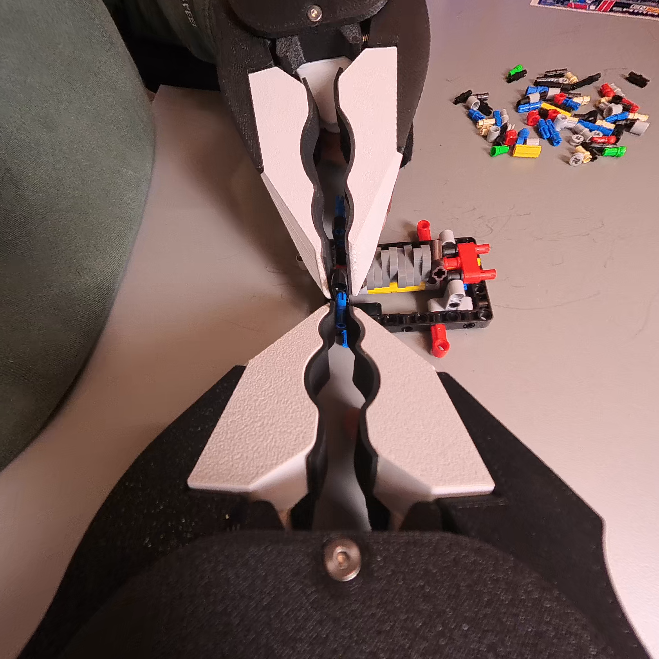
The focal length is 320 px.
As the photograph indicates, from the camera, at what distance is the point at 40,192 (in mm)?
177

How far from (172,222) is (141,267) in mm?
40

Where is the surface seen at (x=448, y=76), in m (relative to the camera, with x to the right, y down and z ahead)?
(0.104, -0.218, 0.274)

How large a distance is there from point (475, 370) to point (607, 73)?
0.293 metres

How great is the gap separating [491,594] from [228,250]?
0.212 metres

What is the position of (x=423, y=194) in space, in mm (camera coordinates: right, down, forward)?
(65, -92, 216)

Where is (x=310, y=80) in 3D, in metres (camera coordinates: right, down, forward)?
(-0.009, -0.120, 0.158)

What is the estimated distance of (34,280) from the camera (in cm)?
16.9

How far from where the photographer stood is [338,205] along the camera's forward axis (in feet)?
0.582

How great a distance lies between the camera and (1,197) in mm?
161

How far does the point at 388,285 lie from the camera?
0.171 m

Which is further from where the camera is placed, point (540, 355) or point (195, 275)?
point (195, 275)

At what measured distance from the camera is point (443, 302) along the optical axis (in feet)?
0.538

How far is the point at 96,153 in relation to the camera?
0.687ft

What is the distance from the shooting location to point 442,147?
23.5 cm

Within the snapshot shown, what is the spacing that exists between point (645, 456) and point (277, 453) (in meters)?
0.166

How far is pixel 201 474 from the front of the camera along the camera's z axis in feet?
0.218

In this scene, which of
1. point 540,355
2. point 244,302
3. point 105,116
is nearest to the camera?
point 540,355

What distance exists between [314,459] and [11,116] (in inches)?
8.97

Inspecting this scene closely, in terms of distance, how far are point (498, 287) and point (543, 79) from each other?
0.207 metres

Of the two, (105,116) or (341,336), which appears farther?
(105,116)

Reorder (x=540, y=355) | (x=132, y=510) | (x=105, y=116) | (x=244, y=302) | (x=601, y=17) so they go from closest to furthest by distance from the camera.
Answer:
1. (x=132, y=510)
2. (x=540, y=355)
3. (x=244, y=302)
4. (x=105, y=116)
5. (x=601, y=17)

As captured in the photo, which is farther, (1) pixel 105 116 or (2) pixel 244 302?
(1) pixel 105 116
